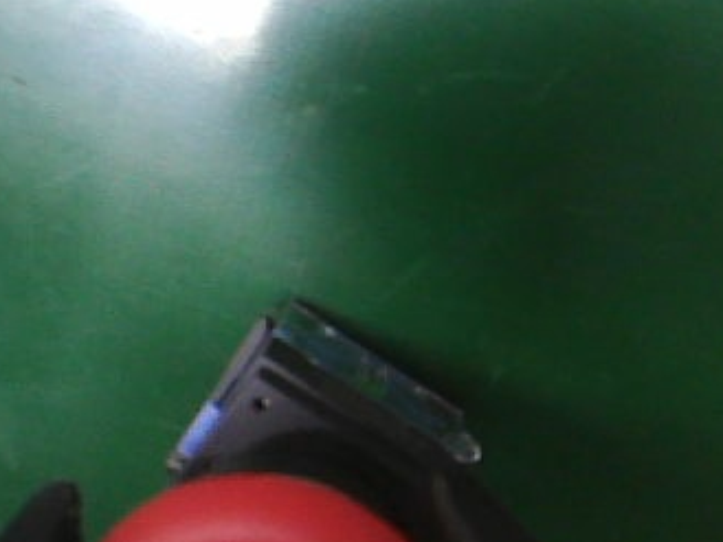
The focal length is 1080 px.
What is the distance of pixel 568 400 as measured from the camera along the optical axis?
0.173 meters

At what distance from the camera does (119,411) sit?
0.175 metres

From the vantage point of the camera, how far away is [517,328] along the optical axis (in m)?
0.171

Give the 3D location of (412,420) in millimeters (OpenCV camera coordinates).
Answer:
(7, 21, 155)

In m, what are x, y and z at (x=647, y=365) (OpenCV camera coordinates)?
(0.043, 0.014, 0.172)

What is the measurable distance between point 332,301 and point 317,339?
0.012 metres

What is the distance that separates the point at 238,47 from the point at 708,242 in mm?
76

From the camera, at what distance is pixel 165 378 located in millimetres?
174

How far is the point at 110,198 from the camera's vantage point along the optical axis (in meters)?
0.168

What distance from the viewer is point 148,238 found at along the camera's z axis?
169mm

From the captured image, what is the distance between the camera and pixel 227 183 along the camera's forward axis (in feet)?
0.550

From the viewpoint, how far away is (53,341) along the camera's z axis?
17.3 cm

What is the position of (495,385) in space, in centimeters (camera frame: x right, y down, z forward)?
(2.1, 1.8, 17.3)

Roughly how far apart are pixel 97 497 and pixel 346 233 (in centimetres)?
6.1

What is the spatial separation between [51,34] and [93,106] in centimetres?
1.3

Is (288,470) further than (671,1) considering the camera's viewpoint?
No

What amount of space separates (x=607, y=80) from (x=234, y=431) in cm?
7.8

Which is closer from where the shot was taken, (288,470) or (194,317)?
(288,470)

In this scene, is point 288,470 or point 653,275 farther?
point 653,275

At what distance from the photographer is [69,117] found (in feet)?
0.544

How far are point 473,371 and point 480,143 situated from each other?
3.6 cm
